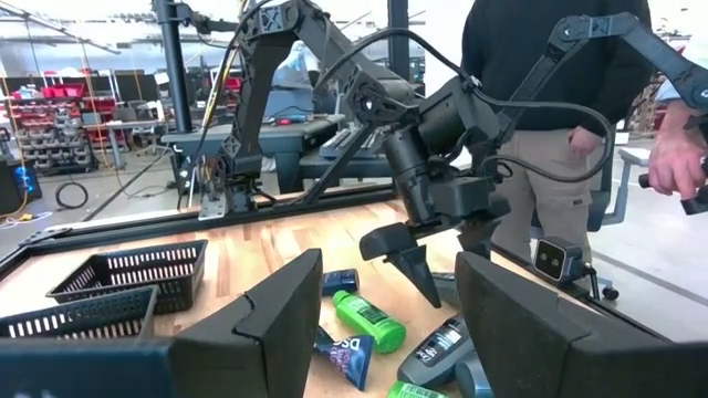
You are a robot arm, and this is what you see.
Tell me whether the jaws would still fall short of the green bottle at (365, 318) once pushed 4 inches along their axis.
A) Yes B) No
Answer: A
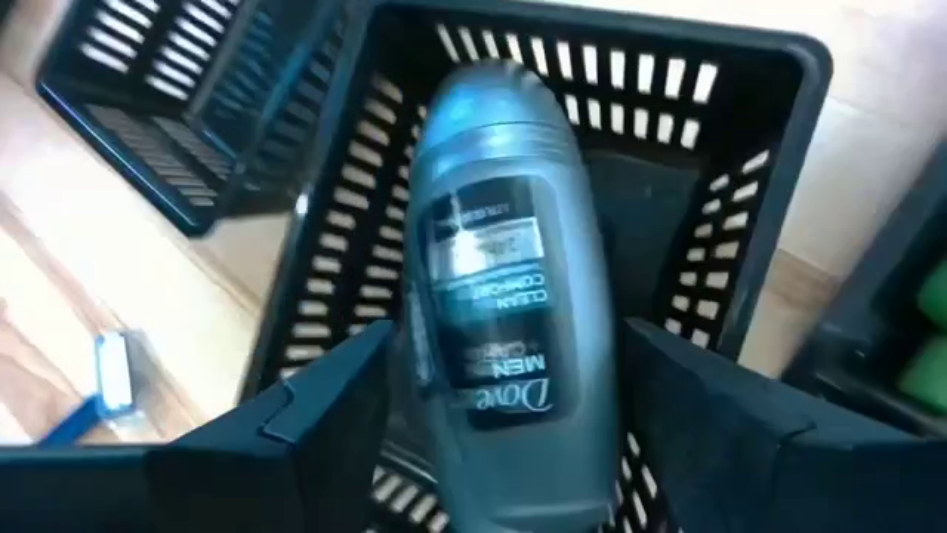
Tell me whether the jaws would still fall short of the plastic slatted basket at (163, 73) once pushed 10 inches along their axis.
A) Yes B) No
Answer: B
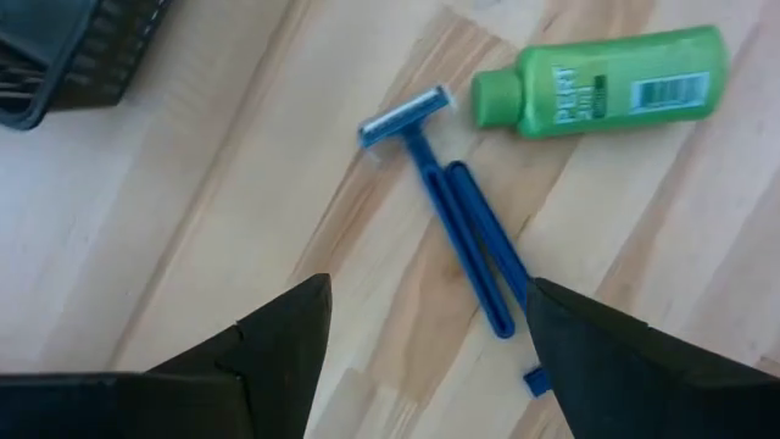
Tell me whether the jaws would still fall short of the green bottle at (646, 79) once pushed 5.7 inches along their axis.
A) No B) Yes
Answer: A
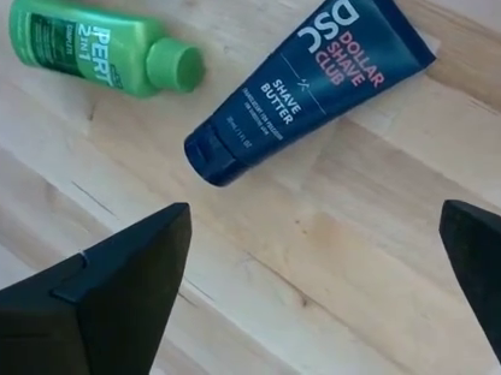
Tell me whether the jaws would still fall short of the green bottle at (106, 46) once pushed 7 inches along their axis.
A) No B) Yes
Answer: A
